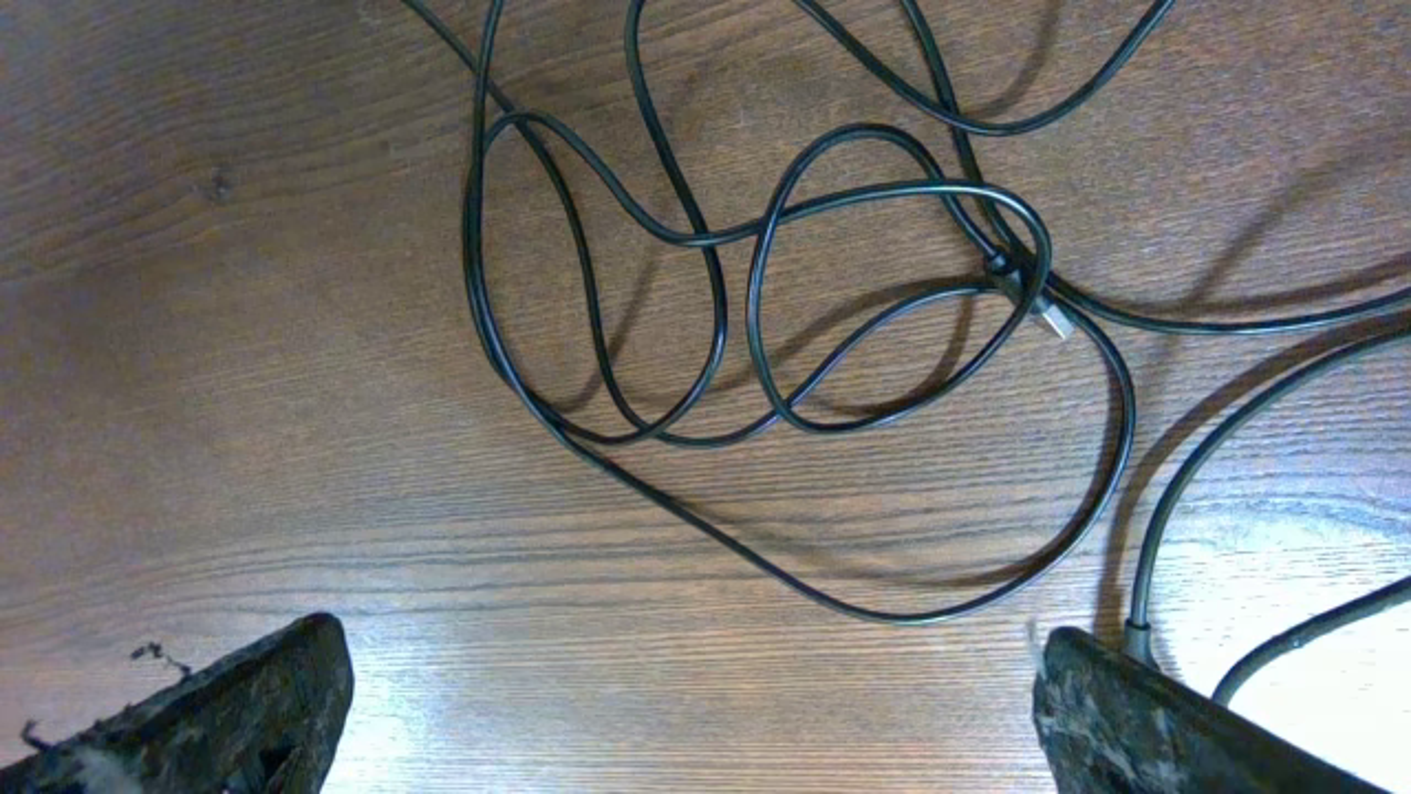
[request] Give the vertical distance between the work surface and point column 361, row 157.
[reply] Its height is 0 mm.
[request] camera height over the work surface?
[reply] It's 229 mm up.
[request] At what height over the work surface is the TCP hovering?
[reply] The tips are 146 mm up.
